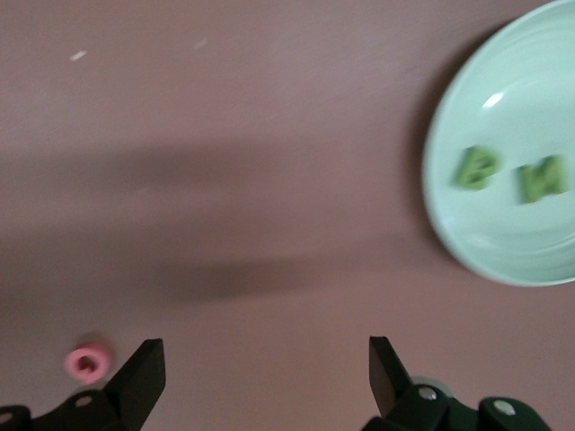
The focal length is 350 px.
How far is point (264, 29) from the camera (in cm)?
22.9
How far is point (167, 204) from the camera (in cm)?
25.9
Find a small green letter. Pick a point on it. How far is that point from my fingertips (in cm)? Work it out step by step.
Where the fingertips would meet: at (266, 343), depth ≈ 16.4 cm
Small green letter: at (480, 163), depth ≈ 25.3 cm
Forward = object depth - fingertip depth = 25.3 - 16.4 = 8.9 cm
Right of the fingertips ≈ 15.1 cm
Down from the fingertips ≈ -9.9 cm
Straight-line distance = √(forward² + right² + down²) = √(8.9² + 15.1² + (-9.9)²) = 20.1 cm
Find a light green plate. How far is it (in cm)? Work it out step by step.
Pixel: (508, 103)
Edges: (499, 31), (499, 280)
Span in the image = 280 - 31 = 249 px
Real span ≈ 17.3 cm
Depth = focal length × real span / span in the image = 350 × 17.3 / 249 = 24.3 cm
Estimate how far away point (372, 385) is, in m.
0.142
